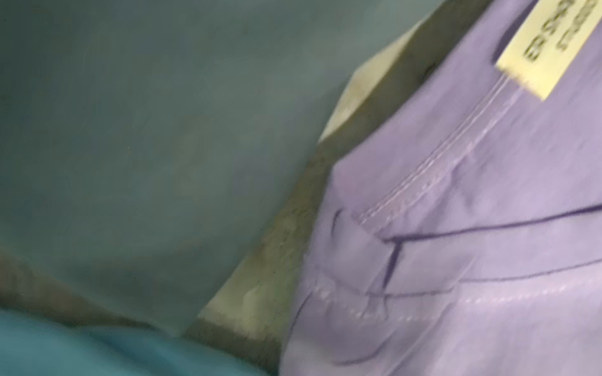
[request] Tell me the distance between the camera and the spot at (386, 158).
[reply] 12.9 cm
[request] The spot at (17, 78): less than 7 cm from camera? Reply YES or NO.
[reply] NO
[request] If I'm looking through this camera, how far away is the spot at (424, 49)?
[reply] 13.0 cm
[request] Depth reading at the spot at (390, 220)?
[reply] 13.1 cm
